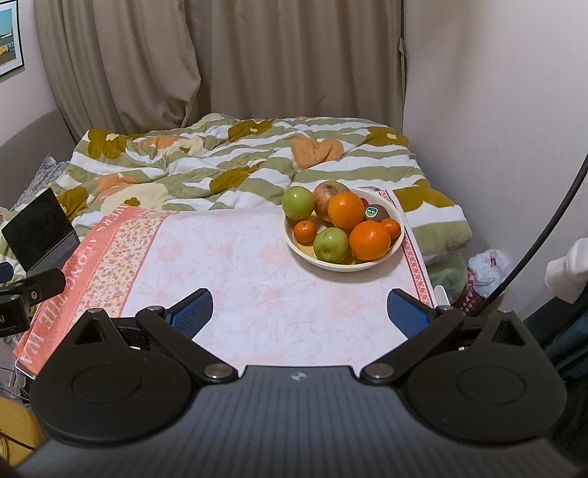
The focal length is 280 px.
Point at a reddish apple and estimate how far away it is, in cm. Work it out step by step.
Location: (325, 189)
Edges: (317, 215), (336, 181)
Apparent size = √((336 − 317)² + (215 − 181)²) = 39 px
Physical size ≈ 6.8 cm
Distance from the camera = focal length × physical size ÷ apparent size = 280 × 6.8 ÷ 39 = 48.8 cm
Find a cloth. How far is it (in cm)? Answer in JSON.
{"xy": [282, 309], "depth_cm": 36.2}
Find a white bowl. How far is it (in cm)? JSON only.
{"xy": [313, 259], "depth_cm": 38.2}
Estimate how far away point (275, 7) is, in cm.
108.0
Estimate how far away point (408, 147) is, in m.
1.145
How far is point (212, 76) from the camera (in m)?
1.297
